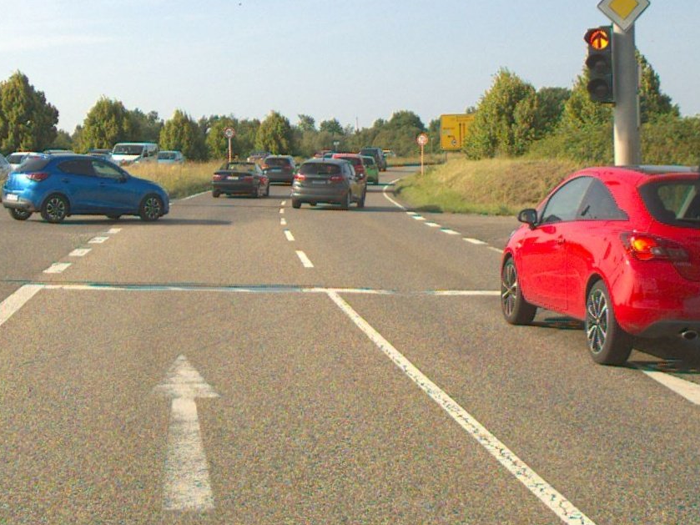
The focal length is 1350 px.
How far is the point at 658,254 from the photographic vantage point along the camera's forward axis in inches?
402

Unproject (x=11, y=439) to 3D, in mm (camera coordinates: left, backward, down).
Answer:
(1856, -7311, 929)

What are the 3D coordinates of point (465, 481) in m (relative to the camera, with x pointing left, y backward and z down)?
(-0.55, -6.67, 1.00)

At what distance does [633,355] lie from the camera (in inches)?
419

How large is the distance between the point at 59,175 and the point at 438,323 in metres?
17.8

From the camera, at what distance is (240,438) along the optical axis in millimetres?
7429

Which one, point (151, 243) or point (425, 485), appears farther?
point (151, 243)

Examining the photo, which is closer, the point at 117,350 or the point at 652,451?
the point at 652,451

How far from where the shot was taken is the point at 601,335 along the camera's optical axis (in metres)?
10.8

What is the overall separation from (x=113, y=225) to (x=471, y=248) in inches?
343

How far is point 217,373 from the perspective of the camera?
9708 millimetres

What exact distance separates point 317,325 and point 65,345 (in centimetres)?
259

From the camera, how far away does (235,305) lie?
1409 centimetres

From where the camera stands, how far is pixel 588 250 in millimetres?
11046

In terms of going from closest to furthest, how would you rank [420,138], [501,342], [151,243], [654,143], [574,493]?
[574,493], [501,342], [151,243], [654,143], [420,138]

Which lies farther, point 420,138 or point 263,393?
point 420,138

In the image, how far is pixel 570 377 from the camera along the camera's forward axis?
33.3ft

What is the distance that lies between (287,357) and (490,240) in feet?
53.2

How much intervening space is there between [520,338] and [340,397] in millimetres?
3680

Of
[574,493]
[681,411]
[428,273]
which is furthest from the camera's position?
[428,273]

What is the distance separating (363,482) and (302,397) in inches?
92.4

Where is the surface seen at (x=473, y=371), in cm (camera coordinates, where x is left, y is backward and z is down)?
(-89, -1006, 74)

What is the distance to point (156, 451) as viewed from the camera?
7.08 metres
